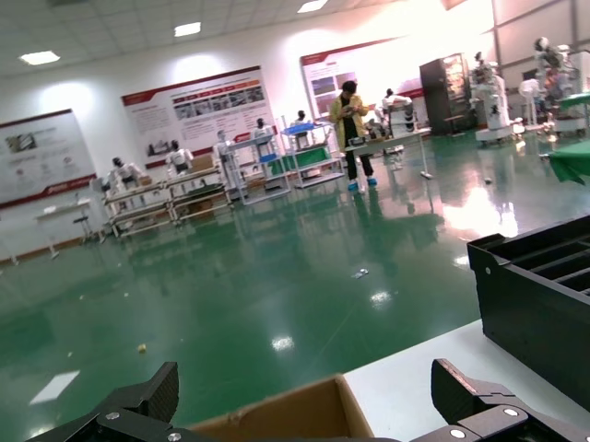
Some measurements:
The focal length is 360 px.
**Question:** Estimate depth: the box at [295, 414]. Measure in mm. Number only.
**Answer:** 355

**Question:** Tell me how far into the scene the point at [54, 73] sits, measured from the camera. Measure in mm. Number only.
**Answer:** 6064

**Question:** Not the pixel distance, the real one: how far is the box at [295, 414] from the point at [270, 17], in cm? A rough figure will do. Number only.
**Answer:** 722

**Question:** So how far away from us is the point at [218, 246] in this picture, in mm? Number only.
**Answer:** 4282

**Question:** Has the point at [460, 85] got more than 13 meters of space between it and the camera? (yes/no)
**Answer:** No

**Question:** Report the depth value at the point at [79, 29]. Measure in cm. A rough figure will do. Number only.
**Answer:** 524

